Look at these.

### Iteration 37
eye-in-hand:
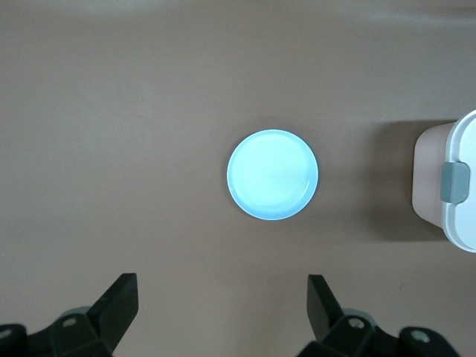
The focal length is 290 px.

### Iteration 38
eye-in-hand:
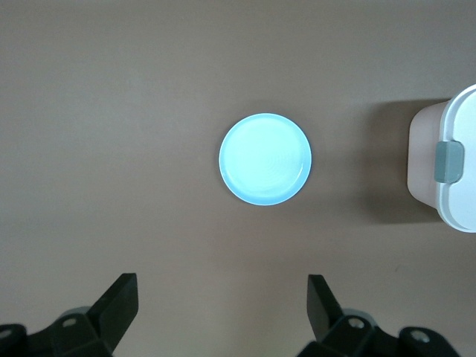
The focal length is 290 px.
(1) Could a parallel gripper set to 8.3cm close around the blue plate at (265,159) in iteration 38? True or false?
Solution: false
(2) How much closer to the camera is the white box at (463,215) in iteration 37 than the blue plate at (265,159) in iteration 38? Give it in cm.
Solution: 13.5cm
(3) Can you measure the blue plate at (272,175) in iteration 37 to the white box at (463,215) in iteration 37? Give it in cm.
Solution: 33.0cm
